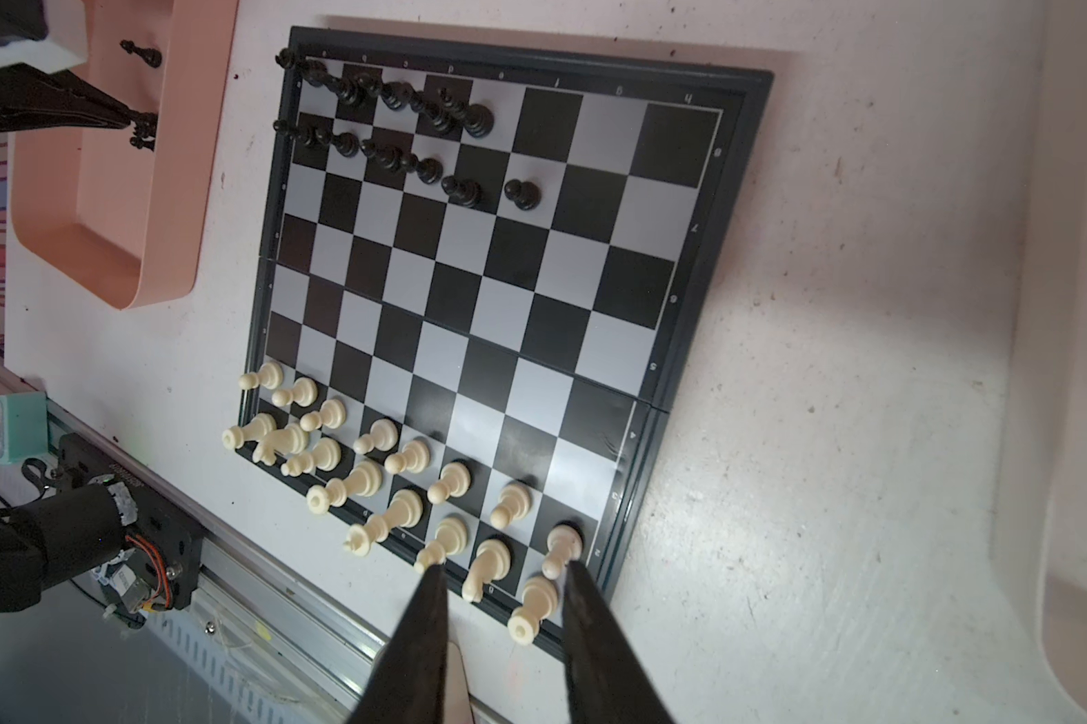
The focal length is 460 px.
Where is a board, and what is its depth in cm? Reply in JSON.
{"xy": [498, 327], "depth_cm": 22.1}
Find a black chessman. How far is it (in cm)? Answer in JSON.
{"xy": [475, 116], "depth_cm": 20.9}
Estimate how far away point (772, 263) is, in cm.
18.9
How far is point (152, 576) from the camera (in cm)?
38.1
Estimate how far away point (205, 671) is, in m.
0.372
